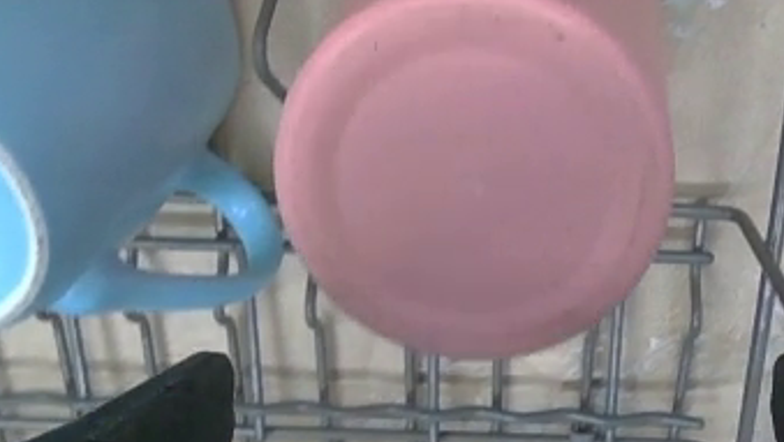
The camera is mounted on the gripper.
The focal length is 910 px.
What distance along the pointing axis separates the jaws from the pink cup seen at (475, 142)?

About 17 mm.

